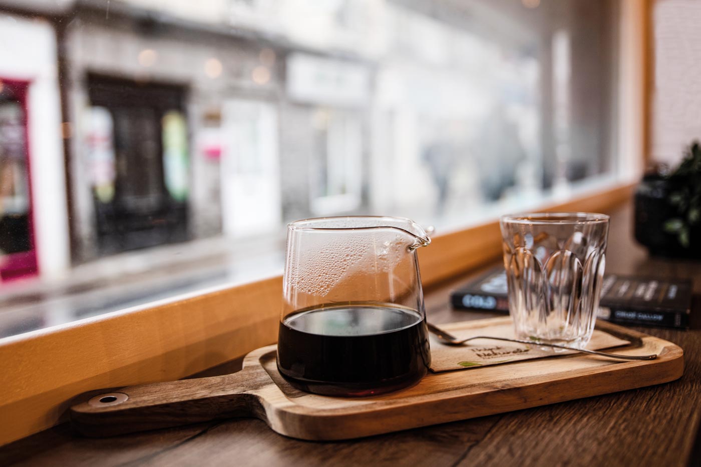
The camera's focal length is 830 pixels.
(1) Which of the metal spoon and the black book is at the front, depth-wise?
A. the black book B. the metal spoon
Solution: B.
(2) i need the depth for the wooden serving board
A. 98.6 centimeters B. 44.9 centimeters C. 216.6 centimeters
Solution: B.
(3) does the serving board handle at (169,403) exceed 80 centimeters in distance from the camera
A. No B. Yes
Solution: A.
(4) Which has the lower depth value, point (612,384) or point (462,297)?
A. point (462,297) B. point (612,384)
Solution: B.
